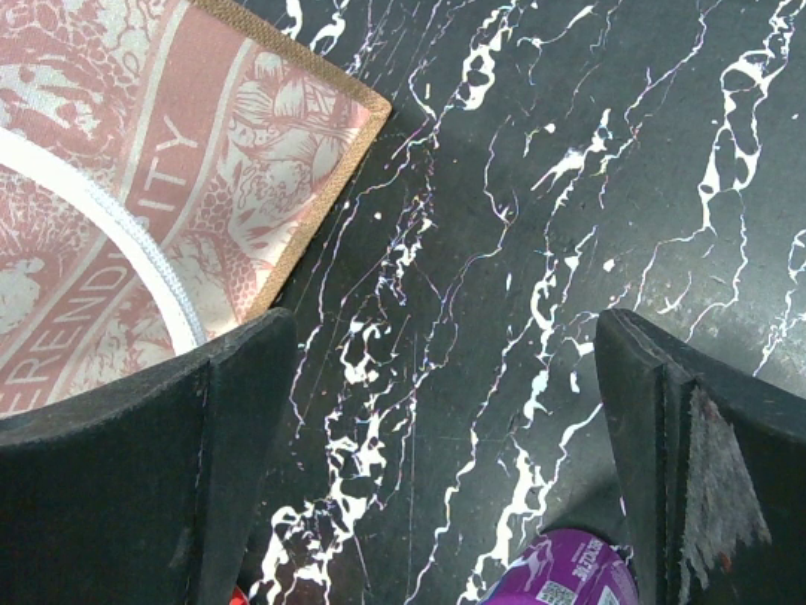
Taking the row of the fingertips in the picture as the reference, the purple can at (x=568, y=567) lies below it.
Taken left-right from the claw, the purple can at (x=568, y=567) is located 4.7 centimeters right.
